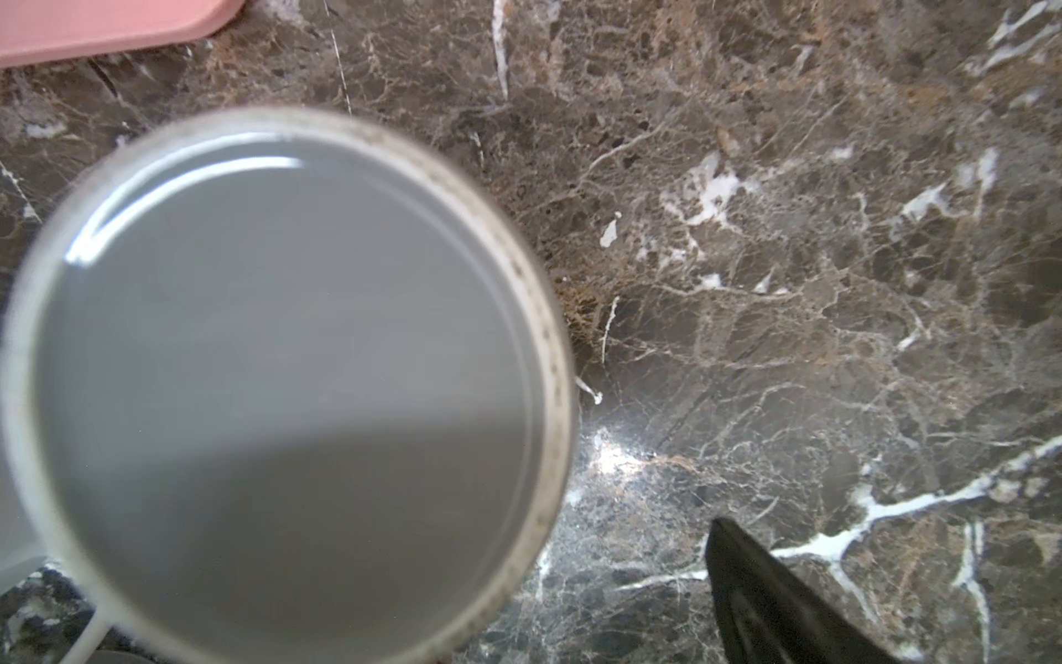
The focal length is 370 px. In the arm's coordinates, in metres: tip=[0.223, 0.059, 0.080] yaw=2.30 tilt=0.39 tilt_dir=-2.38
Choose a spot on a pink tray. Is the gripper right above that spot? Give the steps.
Pink tray: pixel (127, 21)
Where the gripper would land: (528, 435)
Gap right in the picture ≈ -0.155 m
Gap up in the picture ≈ 0.158 m
Picture right, in the arm's axes = (cos(yaw), sin(yaw)) = (cos(2.30), sin(2.30)) = (-0.666, 0.746)
Picture up, in the arm's axes = (-sin(yaw), cos(yaw)) = (-0.746, -0.666)
Move = gap right × picture right + gap up × picture up = -0.155 × (-0.666, 0.746) + 0.158 × (-0.746, -0.666) = (-0.015, -0.221) m
Target = tip + move = (0.223, 0.059) + (-0.015, -0.221) = (0.208, -0.162) m
Distance to move = √((-0.015)² + (-0.221)²) = 0.222 m
Lined up (within 0.02 m)? 0.222 ≥ 0.02, so no
